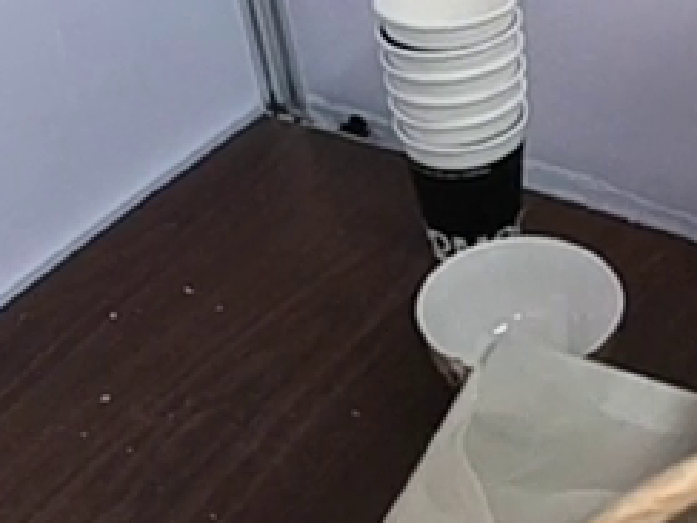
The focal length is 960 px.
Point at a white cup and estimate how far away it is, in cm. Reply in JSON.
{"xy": [521, 304], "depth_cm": 58.0}
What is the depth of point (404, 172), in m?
0.775
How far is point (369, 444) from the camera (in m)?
0.556
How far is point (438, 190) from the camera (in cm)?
62.0
